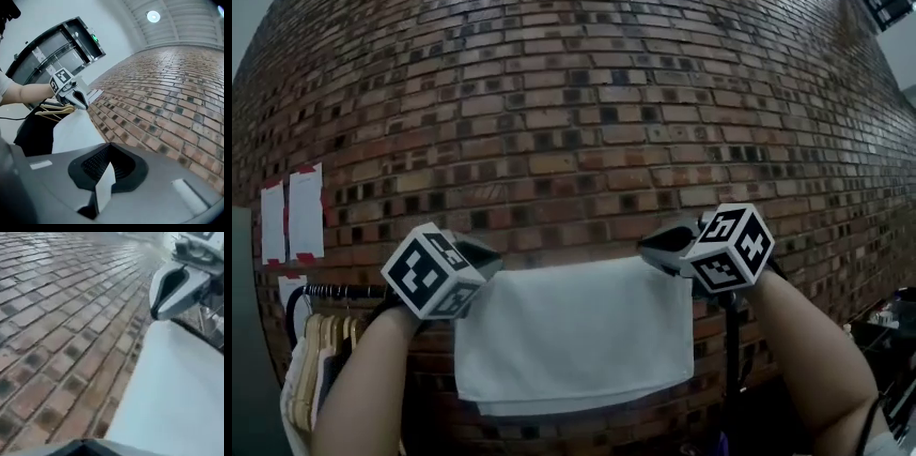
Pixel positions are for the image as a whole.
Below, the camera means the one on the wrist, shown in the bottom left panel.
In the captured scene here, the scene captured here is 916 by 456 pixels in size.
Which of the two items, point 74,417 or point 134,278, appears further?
point 134,278

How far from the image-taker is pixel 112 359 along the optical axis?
0.535 meters

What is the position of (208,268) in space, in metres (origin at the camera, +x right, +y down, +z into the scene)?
(0.153, -0.120, 0.239)

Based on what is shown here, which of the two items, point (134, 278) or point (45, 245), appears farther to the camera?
point (134, 278)

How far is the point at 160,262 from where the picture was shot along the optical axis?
2708mm

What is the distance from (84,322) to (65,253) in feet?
2.171

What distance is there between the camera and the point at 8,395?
29.4 cm

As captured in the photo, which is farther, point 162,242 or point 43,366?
point 162,242

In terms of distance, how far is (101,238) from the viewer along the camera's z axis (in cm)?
181.9

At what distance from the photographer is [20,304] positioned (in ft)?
1.585

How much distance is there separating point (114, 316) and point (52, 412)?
0.502 metres

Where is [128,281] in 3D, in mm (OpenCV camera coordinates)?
(123, -435, 1132)

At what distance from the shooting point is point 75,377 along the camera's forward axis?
417 millimetres

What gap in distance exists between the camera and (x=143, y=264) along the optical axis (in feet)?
5.910

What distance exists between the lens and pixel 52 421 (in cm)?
31.1

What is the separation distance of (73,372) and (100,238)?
1828 mm

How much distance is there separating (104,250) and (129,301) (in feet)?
2.642

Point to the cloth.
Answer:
[191, 393]
